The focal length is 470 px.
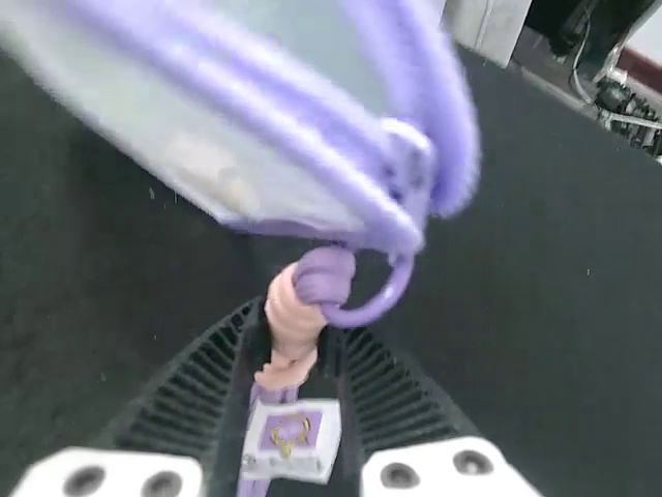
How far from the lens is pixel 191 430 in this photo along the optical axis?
85 mm

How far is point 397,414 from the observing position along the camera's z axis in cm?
9.0

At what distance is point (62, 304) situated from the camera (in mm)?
224

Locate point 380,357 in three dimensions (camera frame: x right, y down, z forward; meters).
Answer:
(0.013, 0.027, 0.108)

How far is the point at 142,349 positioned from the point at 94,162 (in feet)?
0.354

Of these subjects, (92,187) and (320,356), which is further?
(92,187)

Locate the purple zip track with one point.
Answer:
(239, 94)

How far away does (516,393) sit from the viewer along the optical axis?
23.4cm

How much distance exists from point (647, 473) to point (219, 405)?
9.26 inches

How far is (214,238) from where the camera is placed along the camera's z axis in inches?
9.75

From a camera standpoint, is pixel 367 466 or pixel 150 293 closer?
pixel 367 466

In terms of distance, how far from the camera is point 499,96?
31.1cm

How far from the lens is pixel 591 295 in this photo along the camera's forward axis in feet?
0.854

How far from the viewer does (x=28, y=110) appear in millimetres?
264

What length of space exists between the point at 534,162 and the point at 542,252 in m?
0.061

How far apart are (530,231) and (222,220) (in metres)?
0.175

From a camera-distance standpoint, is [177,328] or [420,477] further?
[177,328]

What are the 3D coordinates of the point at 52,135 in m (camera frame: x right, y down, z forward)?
(-0.151, -0.059, 0.260)
